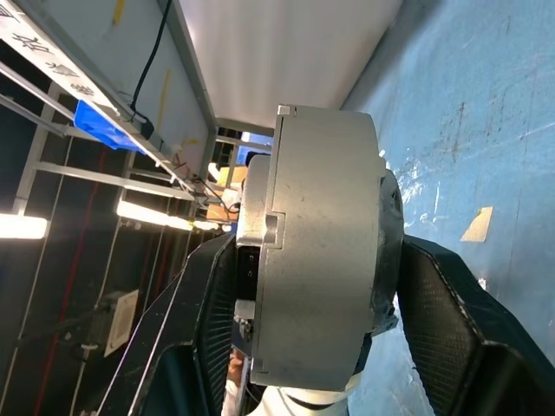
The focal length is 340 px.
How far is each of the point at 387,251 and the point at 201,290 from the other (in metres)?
0.049

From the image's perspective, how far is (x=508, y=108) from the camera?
0.751 feet

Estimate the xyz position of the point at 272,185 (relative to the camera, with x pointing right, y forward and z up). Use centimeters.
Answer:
(0.0, 8.4, 0.6)

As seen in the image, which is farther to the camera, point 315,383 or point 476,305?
point 315,383

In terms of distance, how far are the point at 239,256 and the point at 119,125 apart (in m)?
0.562

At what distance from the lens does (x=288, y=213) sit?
0.081 m

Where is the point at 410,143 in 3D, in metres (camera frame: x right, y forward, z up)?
(0.158, 0.387, 0.077)

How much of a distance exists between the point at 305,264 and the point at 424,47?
1.425 ft

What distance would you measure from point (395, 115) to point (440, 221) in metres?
0.234

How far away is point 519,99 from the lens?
0.222 metres

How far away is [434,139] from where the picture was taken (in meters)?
0.329

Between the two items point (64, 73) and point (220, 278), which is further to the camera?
point (64, 73)

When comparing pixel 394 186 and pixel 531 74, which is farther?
pixel 531 74

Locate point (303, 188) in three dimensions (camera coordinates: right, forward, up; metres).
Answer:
(0.007, 0.083, 0.005)

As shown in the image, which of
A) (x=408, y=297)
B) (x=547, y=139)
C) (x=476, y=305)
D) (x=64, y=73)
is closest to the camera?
(x=476, y=305)

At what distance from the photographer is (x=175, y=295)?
7.2 centimetres

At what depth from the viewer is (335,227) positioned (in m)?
0.079

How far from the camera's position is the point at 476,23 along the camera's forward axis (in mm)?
297

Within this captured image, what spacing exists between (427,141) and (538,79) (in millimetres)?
135

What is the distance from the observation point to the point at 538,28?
21.8 cm

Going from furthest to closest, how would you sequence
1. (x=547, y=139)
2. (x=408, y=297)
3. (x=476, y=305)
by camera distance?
(x=547, y=139), (x=408, y=297), (x=476, y=305)

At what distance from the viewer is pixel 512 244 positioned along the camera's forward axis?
198 mm
